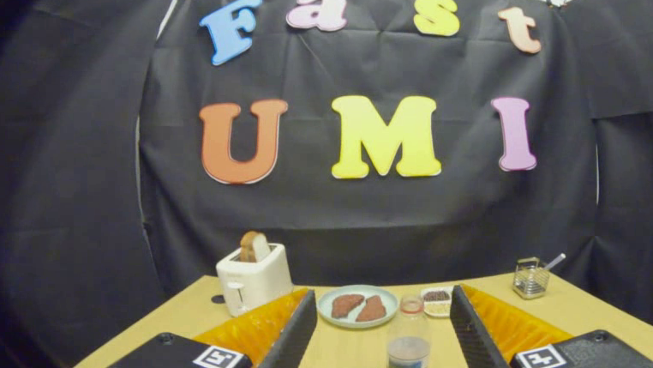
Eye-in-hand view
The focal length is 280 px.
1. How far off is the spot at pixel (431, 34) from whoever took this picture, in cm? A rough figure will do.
Roughly 90 centimeters
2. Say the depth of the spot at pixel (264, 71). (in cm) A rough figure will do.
Roughly 92 centimeters
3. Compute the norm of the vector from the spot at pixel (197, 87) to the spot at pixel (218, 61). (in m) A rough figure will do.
Roughly 0.14 meters
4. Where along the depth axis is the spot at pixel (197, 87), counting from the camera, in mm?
Roughly 920 millimeters
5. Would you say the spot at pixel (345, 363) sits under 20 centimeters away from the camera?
Nope
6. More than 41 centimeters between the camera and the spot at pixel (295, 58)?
Yep
